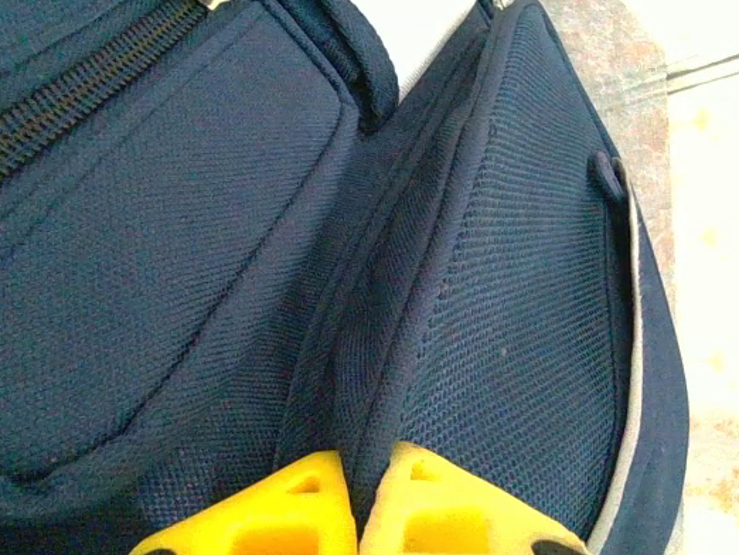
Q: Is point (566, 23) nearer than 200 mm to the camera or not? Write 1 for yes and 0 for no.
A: 0
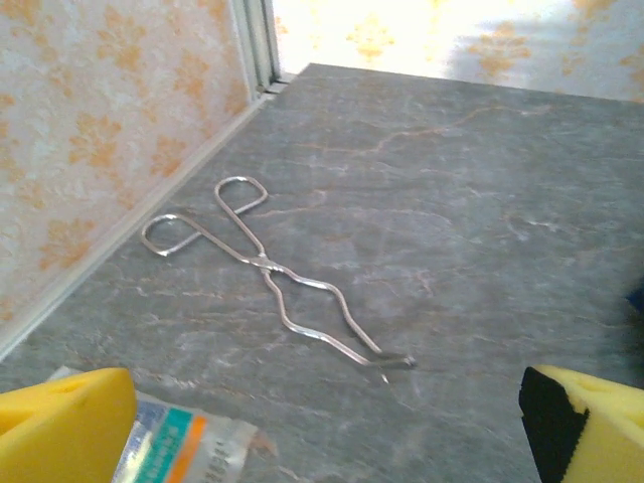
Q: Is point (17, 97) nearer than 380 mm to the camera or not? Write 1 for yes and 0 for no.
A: 1
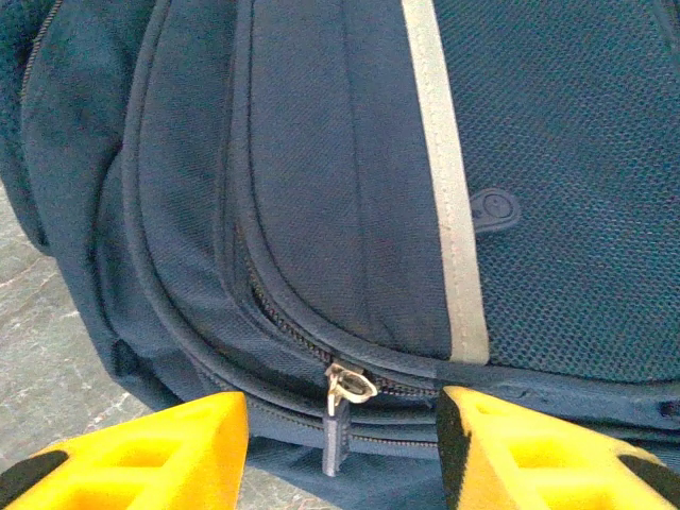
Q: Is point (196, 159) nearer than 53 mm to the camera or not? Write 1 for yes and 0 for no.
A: 0
